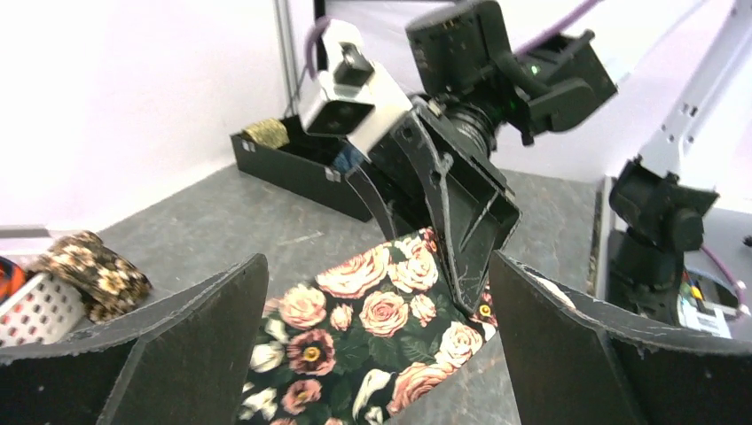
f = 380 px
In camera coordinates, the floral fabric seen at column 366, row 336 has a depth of 188mm.
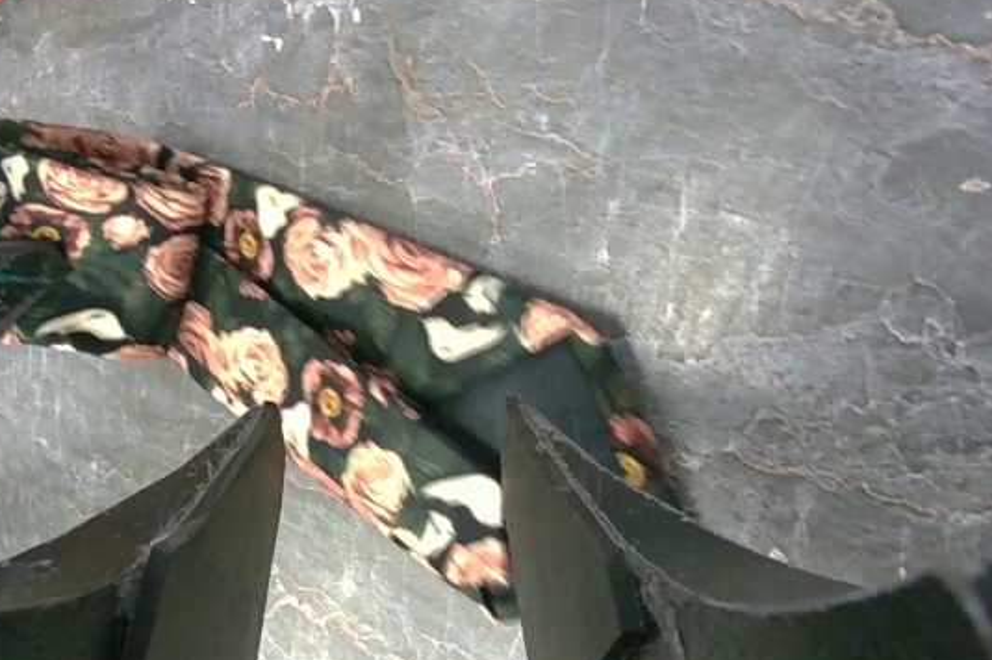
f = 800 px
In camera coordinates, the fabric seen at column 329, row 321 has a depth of 221mm.
